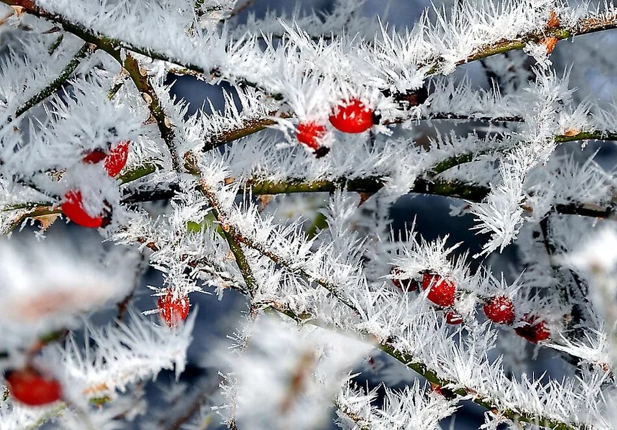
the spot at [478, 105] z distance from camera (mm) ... 295
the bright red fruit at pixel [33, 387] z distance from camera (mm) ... 200
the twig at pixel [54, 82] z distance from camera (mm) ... 278
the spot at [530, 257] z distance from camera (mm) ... 382
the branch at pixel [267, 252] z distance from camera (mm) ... 258
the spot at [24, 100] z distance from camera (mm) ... 277
